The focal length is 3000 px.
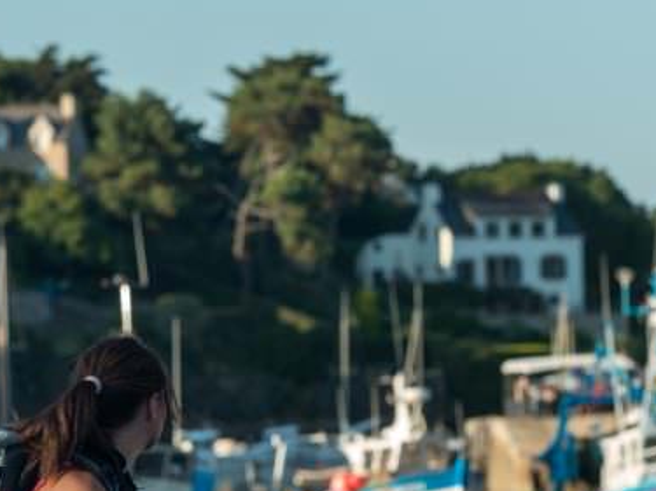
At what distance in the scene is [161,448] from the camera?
198 ft

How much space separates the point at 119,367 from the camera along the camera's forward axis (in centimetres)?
993

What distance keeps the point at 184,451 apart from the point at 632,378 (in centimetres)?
1560

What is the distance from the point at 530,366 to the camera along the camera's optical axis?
74.8 metres

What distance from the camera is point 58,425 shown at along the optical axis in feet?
32.0

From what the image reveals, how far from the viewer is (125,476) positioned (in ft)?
32.7

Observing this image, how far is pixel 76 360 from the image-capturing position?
1006 cm

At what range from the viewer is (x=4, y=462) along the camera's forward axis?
9.83 metres

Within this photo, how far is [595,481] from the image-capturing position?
72.5 metres

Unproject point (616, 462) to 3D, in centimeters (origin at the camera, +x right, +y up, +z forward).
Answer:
(473, -355, 4911)

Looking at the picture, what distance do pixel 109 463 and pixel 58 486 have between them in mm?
236

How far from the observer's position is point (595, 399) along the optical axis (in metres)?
67.8

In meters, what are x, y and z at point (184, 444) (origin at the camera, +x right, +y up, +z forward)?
(-3.30, -4.58, 68.96)

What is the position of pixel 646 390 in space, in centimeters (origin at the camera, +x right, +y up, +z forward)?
(532, -243, 5010)

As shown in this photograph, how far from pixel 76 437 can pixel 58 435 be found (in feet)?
0.19
